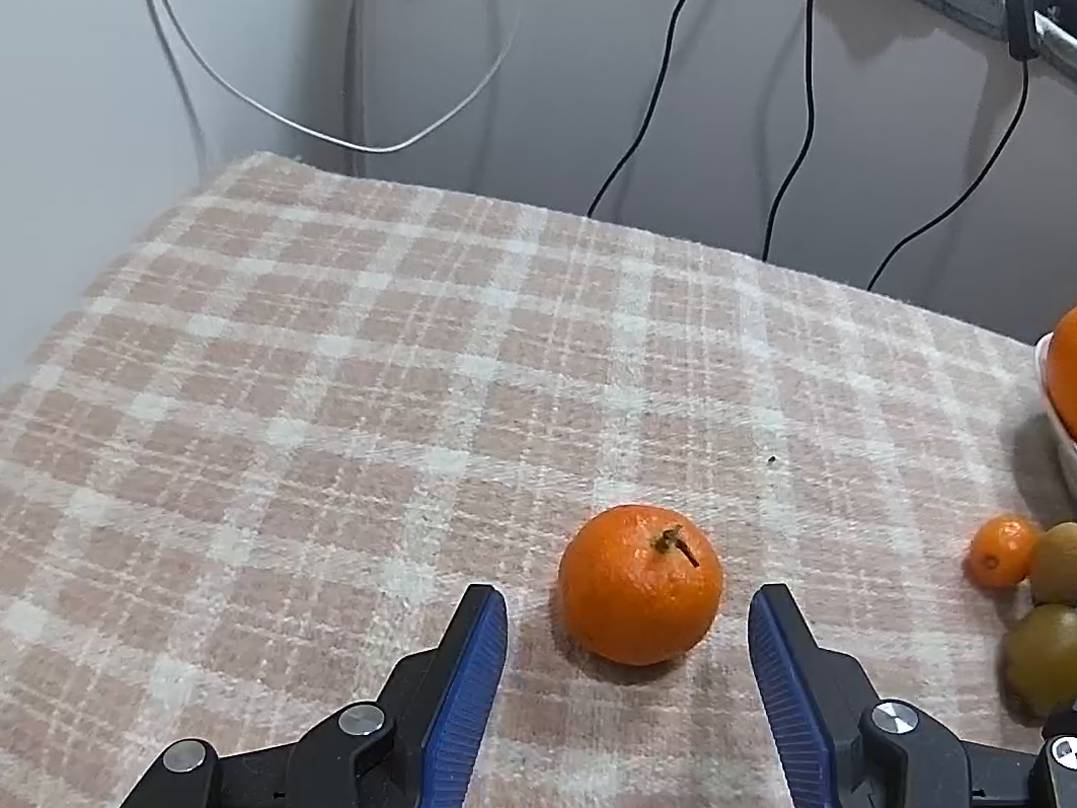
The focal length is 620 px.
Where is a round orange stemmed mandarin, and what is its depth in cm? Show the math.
Location: (640, 598)
Endpoints: (559, 564), (718, 608)
Span in pixels = sqrt((718 - 559)**2 + (608 - 564)**2) = 165 px
Real span ~ 3.6 cm
Distance = focal length * real span / span in pixels = 620 * 3.6 / 165 = 13.5 cm
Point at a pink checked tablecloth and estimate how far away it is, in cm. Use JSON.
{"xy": [335, 395], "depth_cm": 17.2}
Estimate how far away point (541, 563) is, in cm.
15.4
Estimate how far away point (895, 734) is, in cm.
7.2
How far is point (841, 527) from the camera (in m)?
0.186
